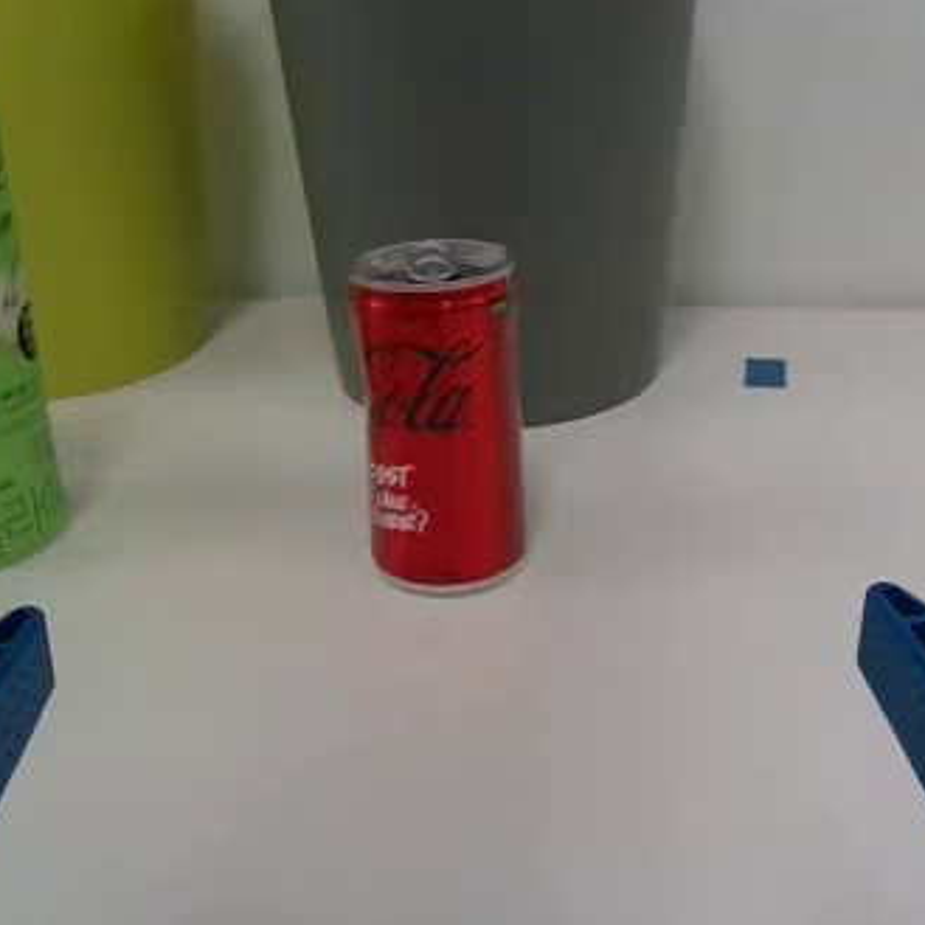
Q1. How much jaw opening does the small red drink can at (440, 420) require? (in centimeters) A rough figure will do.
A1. 5 cm

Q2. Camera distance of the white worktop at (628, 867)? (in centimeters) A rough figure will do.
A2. 25 cm

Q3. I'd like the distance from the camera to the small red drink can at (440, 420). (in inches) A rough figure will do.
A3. 13 in

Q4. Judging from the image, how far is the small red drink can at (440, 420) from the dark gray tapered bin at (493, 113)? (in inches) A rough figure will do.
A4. 6 in

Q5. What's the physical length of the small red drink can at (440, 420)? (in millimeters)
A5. 112 mm

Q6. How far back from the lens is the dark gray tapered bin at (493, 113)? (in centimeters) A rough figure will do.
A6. 43 cm

